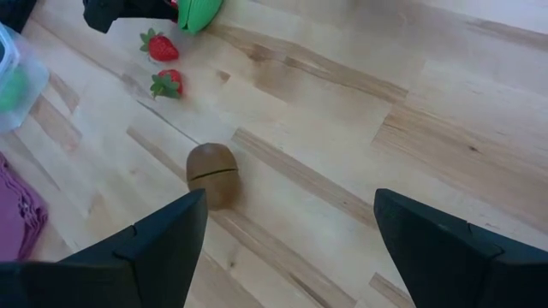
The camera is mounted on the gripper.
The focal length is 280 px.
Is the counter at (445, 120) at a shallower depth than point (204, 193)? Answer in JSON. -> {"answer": false}
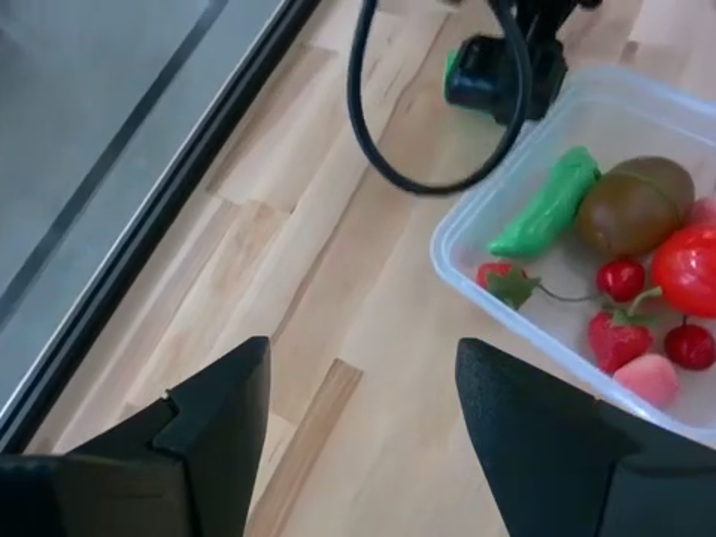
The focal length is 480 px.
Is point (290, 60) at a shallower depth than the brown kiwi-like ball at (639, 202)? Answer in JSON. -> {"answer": false}
